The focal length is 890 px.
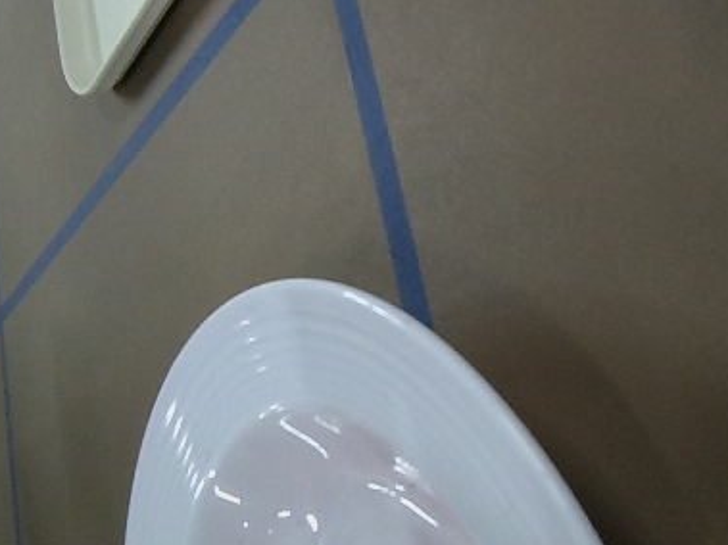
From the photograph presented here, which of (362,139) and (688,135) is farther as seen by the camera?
(362,139)

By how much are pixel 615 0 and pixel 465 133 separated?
0.166ft

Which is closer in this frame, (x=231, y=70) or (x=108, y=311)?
(x=231, y=70)

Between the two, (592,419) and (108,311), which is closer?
(592,419)

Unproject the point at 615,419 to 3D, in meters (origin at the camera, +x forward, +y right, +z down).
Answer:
(0.175, 0.050, 0.029)

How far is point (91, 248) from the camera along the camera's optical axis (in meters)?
0.433

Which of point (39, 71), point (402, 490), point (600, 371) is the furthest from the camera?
point (39, 71)

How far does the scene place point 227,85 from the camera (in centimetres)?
31.2

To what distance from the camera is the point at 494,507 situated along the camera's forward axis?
6.11 inches

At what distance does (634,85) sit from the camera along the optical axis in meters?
0.169

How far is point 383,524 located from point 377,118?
10.6cm

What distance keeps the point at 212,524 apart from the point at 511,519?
12.8 centimetres

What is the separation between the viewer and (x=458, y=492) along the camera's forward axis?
6.49 inches

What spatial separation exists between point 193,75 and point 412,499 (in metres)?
0.194

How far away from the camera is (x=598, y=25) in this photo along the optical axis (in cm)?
17.6

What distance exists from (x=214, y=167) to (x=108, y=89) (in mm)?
94

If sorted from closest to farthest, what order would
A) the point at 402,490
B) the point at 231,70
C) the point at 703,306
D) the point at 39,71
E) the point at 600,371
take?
the point at 703,306, the point at 600,371, the point at 402,490, the point at 231,70, the point at 39,71

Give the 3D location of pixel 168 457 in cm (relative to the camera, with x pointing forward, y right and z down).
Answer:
(26.6, -5.7, 5.4)

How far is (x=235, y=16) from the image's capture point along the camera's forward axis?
30.7cm

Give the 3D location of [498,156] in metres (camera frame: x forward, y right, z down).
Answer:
(0.201, 0.031, -0.027)

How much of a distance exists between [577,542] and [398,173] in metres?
0.120

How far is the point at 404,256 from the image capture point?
0.759 ft

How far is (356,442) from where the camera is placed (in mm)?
208
